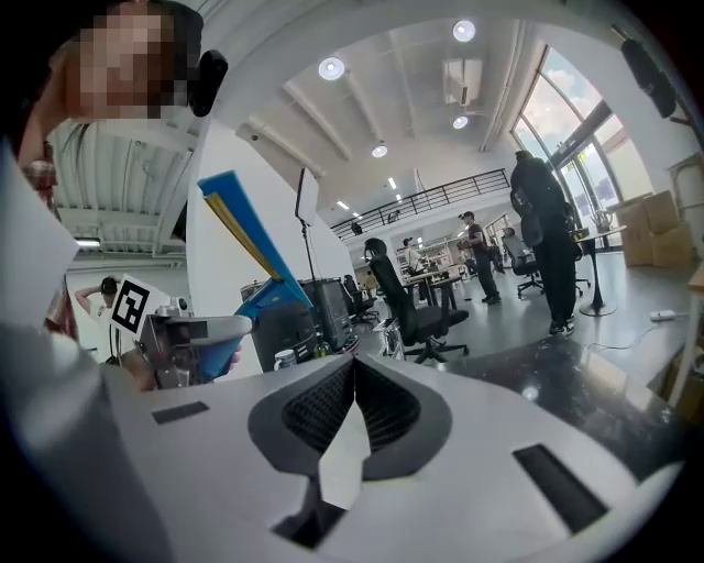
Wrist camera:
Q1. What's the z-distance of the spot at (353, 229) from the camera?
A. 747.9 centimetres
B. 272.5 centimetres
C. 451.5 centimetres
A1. A

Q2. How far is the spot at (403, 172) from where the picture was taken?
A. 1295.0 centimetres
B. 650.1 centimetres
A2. B

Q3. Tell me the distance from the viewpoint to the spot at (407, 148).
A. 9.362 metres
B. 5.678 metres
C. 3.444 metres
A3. B

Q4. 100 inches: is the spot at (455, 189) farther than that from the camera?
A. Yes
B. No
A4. A

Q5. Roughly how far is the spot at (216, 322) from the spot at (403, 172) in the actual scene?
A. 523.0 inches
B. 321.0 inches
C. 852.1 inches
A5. B

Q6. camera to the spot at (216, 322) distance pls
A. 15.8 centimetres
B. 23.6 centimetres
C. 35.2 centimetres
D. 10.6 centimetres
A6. A

